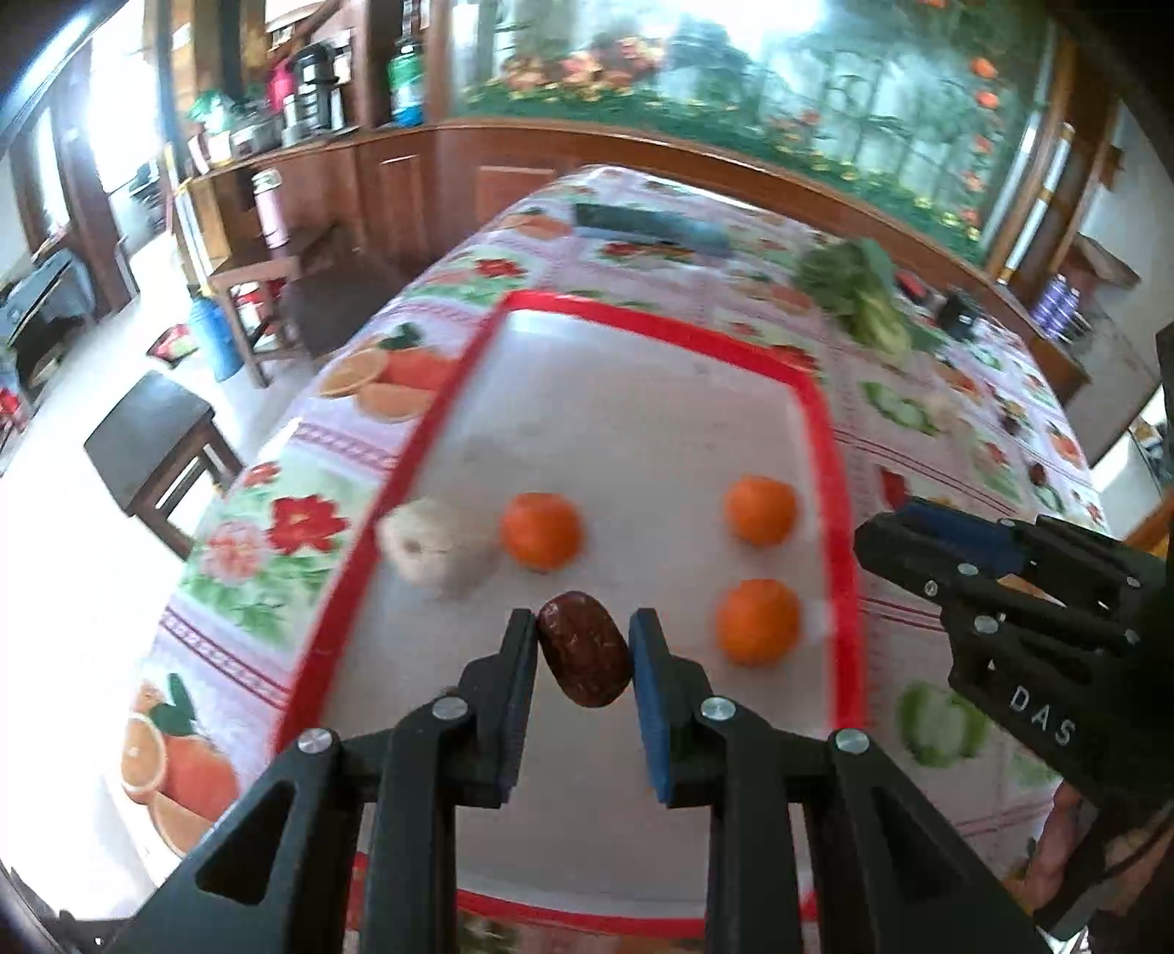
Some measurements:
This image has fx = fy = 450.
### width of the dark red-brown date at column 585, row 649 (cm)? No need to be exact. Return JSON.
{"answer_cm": 2}

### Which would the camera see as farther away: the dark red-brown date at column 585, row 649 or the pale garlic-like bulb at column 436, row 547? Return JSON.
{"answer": "pale garlic-like bulb"}

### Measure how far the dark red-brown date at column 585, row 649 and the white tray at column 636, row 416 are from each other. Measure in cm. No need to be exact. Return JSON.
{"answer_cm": 16}

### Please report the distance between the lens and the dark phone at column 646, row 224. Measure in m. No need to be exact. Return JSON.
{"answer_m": 0.40}

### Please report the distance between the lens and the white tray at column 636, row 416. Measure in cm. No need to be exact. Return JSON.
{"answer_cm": 25}

